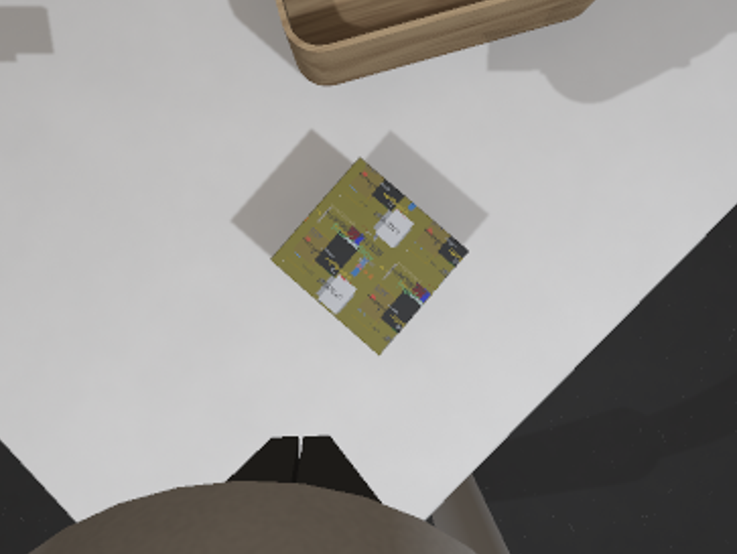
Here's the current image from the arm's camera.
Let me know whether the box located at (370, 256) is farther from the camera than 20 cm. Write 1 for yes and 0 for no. 1
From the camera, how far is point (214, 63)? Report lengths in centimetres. 43.3 cm
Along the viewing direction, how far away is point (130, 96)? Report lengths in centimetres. 43.4 cm
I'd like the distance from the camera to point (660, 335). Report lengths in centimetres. 111.1 cm
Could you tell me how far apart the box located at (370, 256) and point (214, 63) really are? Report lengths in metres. 0.201 m
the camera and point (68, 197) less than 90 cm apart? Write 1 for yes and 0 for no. 1
